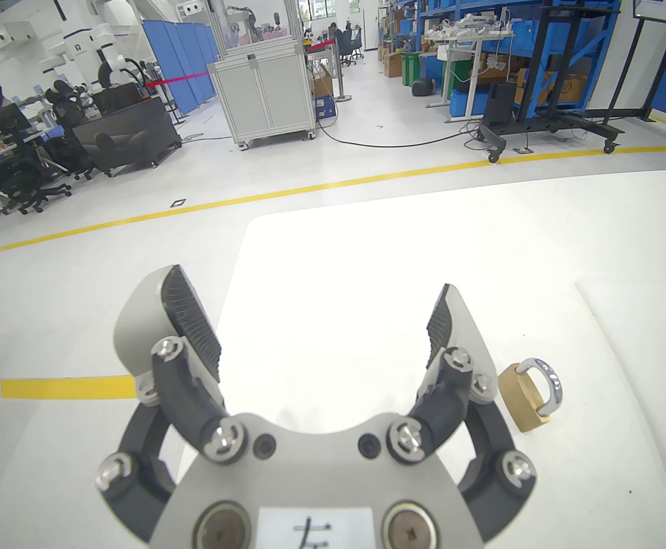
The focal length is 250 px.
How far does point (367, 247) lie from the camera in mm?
356

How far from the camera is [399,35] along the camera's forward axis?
4.43 m

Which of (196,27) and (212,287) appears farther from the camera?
(196,27)

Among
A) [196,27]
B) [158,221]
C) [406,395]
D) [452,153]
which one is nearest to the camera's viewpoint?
[406,395]

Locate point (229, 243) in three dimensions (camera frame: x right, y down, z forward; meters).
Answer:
(-0.588, -0.190, 1.529)

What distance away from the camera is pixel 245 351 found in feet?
0.88

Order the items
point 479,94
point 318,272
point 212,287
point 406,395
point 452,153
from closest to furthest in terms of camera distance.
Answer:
point 406,395 → point 318,272 → point 212,287 → point 452,153 → point 479,94

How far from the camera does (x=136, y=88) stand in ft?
8.50

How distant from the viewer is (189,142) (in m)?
3.30

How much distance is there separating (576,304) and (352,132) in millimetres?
2926

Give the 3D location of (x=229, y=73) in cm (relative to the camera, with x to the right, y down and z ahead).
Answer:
(-93.2, -196.7, 234.5)

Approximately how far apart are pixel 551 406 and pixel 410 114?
342.2cm

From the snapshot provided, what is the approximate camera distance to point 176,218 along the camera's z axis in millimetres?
1845

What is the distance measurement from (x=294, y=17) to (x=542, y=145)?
8.155 ft

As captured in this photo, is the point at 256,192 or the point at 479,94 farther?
the point at 479,94

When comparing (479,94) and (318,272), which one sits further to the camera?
(479,94)

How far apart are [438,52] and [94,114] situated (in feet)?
12.99

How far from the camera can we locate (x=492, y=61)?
2.19 metres

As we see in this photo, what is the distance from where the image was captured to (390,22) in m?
4.57

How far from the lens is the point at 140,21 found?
344.9cm

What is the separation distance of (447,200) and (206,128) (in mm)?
4408

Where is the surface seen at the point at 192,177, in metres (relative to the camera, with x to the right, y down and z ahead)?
(-1.288, -0.942, 2.381)

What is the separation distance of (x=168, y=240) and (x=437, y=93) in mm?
3912
